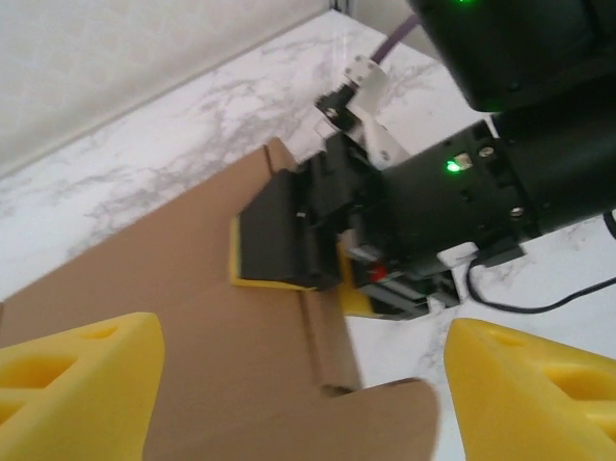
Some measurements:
How far should you strafe to line up with the cardboard sheet at (x=167, y=294) in millimeters? The left/right displacement of the cardboard sheet at (x=167, y=294) relative to the tool tip is 85 mm left.
How far forward is the cardboard sheet at (x=167, y=294), measured from the fingertips along where the gripper points in millimeters? Along the gripper's pointing direction, the cardboard sheet at (x=167, y=294) lies ahead of the fingertips by 122 mm.
